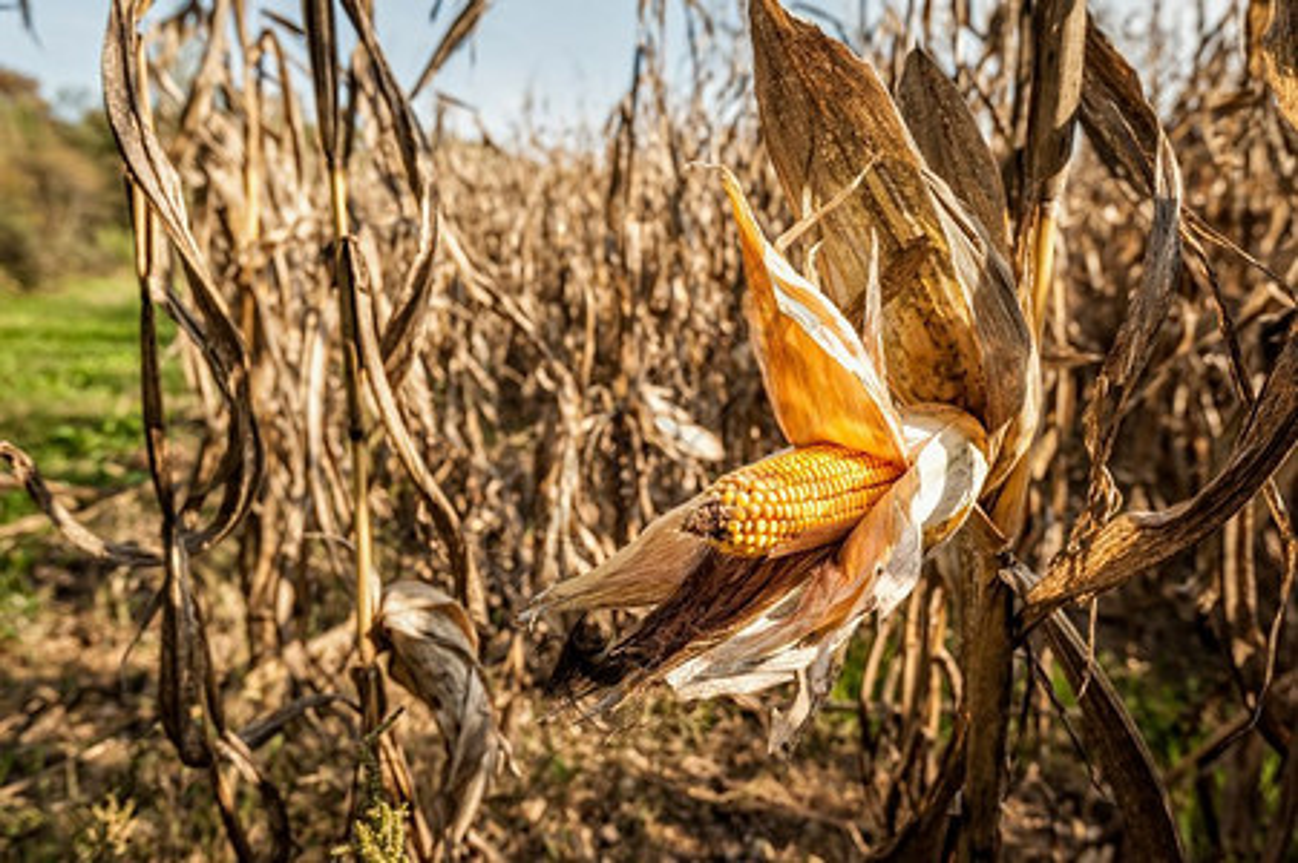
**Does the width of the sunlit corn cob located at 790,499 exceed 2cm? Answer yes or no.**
Yes.

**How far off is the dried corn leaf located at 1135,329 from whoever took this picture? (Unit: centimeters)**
The camera is 59.2cm from the dried corn leaf located at 1135,329.

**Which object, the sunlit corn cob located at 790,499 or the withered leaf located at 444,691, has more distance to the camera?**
The withered leaf is the more distant one.

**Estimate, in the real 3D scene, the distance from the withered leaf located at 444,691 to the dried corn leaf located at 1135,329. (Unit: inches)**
~22.5in

